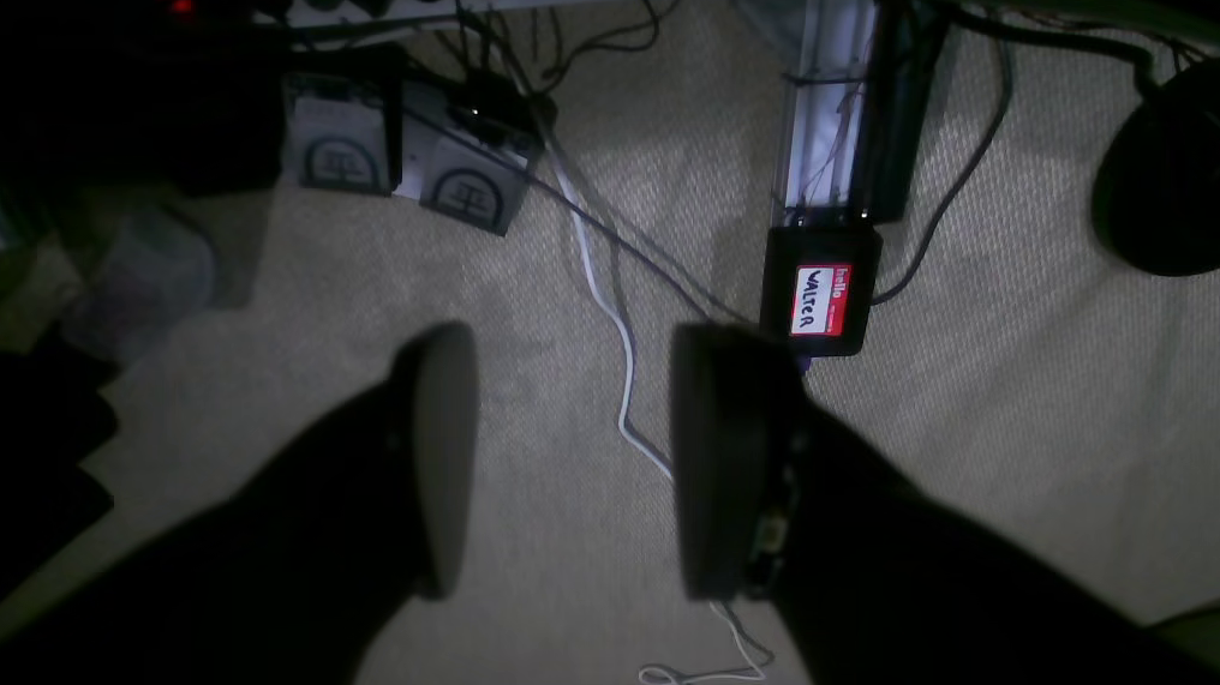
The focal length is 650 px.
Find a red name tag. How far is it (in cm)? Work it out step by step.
Pixel: (823, 295)
Edge pixels: (815, 337), (825, 264)
Size in the image = √((825 − 815)² + (337 − 264)²) = 74 px
True size ≈ 6.8 cm
Depth = focal length × true size ÷ size in the image = 650 × 6.8 ÷ 74 = 59.7 cm
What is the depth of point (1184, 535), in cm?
87.0
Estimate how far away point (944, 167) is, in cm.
64.2
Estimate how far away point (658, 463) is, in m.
0.840
